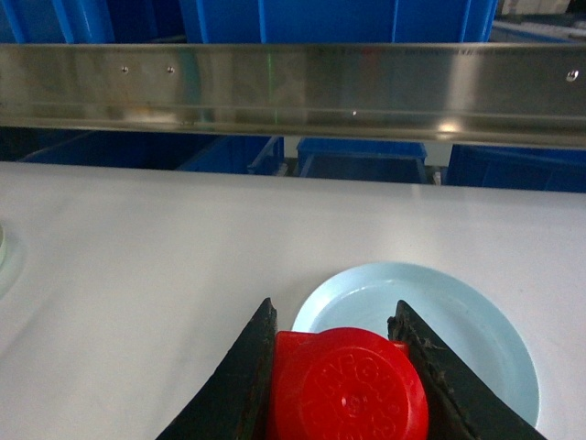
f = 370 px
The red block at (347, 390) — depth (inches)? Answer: 2.7 inches
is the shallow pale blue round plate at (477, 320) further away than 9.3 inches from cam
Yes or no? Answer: yes
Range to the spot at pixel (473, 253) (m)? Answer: 0.384 meters
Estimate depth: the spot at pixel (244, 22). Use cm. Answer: 37.2 centimeters
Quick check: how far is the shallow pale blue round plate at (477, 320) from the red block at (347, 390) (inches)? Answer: 11.3 inches
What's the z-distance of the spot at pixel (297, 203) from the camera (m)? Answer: 0.464 meters
